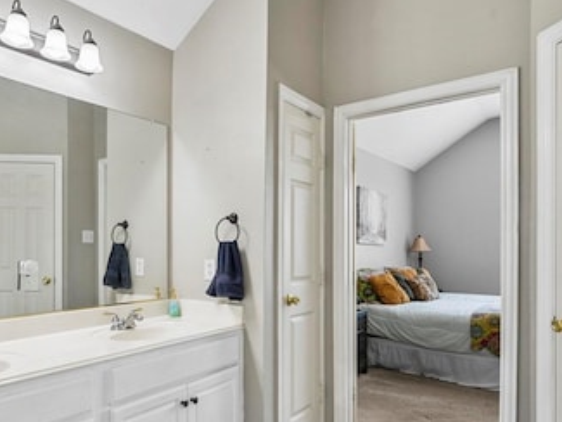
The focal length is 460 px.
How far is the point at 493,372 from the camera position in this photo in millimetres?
4022

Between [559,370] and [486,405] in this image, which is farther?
[486,405]

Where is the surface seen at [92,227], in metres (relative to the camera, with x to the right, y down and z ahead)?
(-0.98, 0.09, 2.23)

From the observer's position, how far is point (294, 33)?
2.73 meters

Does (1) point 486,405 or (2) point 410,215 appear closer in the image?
(1) point 486,405

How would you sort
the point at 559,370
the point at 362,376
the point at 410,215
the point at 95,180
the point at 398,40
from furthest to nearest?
the point at 410,215
the point at 362,376
the point at 398,40
the point at 95,180
the point at 559,370

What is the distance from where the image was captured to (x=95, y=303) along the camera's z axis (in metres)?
2.21

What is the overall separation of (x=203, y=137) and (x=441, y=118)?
4388mm

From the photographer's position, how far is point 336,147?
2946 mm

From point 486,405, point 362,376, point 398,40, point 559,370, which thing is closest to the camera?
point 559,370

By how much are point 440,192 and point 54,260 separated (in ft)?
20.5

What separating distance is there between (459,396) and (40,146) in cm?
360

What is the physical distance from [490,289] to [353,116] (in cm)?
484

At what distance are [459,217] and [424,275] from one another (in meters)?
1.68

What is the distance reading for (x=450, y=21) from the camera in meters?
2.68

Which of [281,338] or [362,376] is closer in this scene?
[281,338]

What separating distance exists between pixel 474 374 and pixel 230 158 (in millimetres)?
3026

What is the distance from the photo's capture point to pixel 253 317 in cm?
236

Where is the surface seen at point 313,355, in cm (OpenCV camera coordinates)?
(19, 90, 281)

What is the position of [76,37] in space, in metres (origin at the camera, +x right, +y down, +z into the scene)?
(-1.02, -0.86, 2.23)

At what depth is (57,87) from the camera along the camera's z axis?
83.6 inches

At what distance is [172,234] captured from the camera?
2653 mm

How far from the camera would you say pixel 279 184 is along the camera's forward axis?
2495 mm
